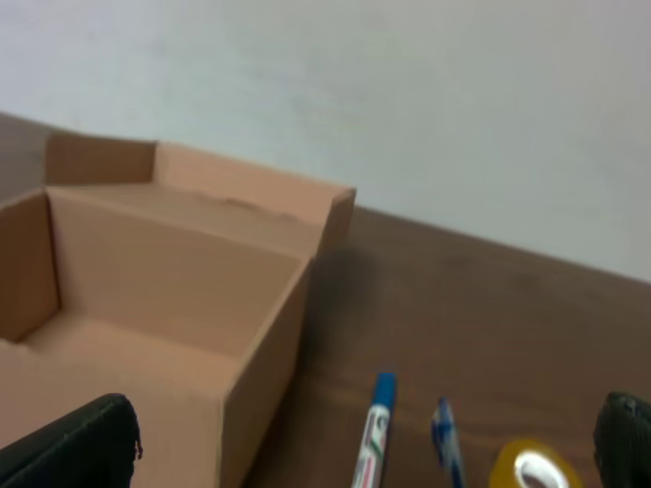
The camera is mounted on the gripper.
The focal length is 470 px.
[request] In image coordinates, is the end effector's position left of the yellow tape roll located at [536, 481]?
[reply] Yes.
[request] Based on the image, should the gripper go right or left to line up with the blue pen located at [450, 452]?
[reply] Right.
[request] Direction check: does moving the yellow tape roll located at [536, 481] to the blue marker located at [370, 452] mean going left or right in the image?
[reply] Left.
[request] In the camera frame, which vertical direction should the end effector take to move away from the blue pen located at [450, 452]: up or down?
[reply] Up.
